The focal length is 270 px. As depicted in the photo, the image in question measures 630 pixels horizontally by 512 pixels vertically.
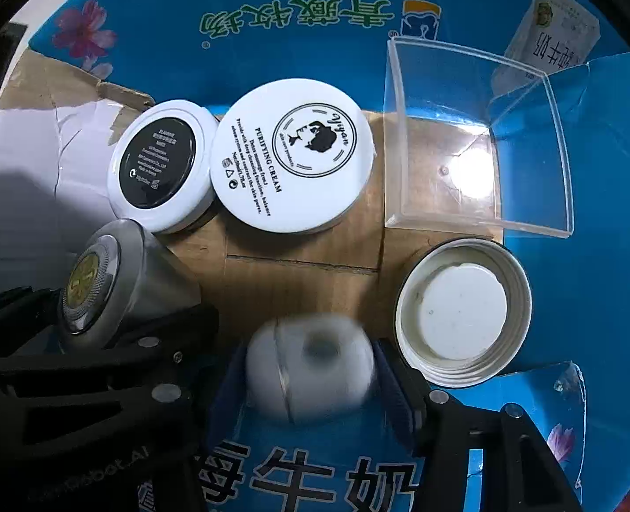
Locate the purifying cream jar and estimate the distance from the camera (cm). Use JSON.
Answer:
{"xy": [293, 155], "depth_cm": 9.5}

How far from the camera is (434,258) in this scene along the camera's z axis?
3.82 inches

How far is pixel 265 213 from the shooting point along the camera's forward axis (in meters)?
0.10

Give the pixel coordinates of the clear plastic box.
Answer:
(478, 146)

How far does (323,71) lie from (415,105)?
0.05 metres

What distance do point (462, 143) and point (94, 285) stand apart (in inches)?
7.08

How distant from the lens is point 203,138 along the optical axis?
10.8 centimetres

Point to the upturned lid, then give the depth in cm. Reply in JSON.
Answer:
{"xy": [464, 313], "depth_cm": 9.4}

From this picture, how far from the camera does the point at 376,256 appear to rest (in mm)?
129

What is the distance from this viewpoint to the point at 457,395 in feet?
0.32

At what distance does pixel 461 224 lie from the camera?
4.54 inches

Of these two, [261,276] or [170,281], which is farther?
[261,276]

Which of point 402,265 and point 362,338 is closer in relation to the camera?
point 362,338

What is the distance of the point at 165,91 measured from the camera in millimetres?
117

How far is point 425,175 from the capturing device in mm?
121

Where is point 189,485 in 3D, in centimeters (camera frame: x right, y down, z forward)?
(-2.8, 5.0, 3.9)

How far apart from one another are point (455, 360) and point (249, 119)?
12.8 cm

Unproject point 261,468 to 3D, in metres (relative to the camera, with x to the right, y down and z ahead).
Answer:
(-0.021, 0.085, 0.083)

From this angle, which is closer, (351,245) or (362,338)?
(362,338)

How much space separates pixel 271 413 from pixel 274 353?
0.02 m
